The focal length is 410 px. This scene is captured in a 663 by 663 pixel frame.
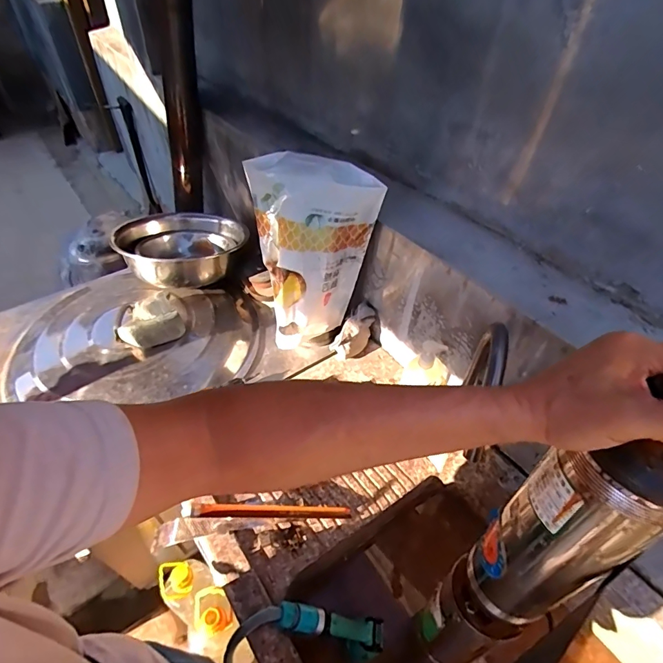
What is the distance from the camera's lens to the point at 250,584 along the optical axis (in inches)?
24.18

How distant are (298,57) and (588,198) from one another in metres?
0.766

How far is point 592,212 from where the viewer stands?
60.8 cm

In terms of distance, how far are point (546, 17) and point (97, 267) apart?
3.939 feet

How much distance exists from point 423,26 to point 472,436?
71.3cm

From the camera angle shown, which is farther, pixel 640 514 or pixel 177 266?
pixel 177 266

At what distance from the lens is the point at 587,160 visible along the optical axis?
1.932ft

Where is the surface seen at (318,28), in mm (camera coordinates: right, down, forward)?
(-28, -644, 877)

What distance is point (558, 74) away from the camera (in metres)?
0.565

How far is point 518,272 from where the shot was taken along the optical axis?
2.190 feet

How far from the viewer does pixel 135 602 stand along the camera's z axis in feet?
3.655

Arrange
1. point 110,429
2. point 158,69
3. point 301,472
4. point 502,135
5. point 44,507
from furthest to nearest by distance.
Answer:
point 158,69, point 502,135, point 301,472, point 110,429, point 44,507

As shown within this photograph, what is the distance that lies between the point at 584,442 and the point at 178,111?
128.1cm

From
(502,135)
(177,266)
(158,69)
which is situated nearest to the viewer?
(502,135)

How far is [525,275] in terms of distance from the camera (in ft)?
2.175

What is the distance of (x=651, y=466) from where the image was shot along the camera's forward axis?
0.796 feet

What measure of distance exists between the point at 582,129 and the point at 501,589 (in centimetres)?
59.0

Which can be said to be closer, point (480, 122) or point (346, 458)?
point (346, 458)

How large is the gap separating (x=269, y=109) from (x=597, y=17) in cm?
79.4

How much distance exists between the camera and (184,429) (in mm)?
275

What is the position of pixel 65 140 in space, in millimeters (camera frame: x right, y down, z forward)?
(-1334, -959, 2074)

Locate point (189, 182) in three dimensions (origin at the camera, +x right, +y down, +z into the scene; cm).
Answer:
(-44.9, -47.1, 130.5)
